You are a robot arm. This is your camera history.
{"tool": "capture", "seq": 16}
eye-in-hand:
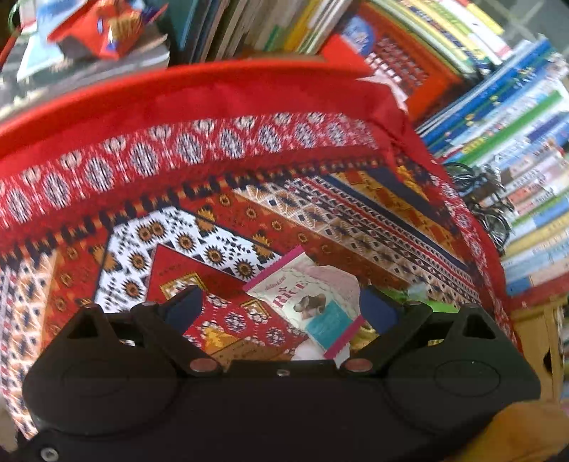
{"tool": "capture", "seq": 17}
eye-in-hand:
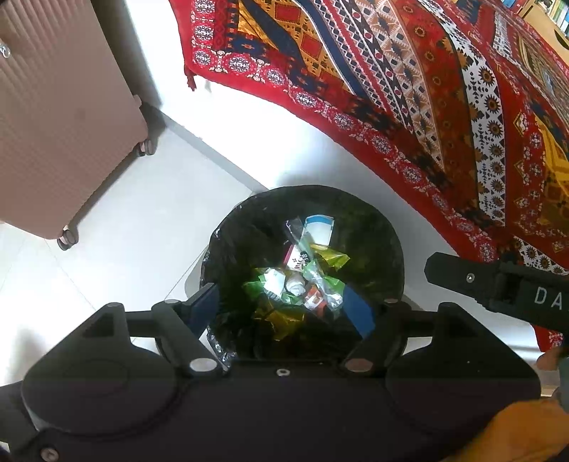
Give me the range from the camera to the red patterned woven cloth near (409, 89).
around 20.8 centimetres
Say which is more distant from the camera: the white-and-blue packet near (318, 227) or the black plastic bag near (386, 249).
the white-and-blue packet
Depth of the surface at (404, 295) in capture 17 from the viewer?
around 68.1 centimetres
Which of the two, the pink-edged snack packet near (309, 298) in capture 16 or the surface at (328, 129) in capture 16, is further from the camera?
the surface at (328, 129) in capture 16
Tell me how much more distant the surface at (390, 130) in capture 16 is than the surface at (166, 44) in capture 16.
around 11.1 centimetres
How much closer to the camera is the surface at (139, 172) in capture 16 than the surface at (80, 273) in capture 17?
47.0 centimetres
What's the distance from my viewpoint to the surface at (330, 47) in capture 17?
around 21.7 centimetres
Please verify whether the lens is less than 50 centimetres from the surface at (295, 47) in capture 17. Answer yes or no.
yes
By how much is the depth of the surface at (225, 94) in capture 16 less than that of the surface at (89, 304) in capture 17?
40.2 centimetres
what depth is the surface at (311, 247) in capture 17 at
around 48.6 centimetres
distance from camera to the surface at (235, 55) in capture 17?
around 29.3 centimetres
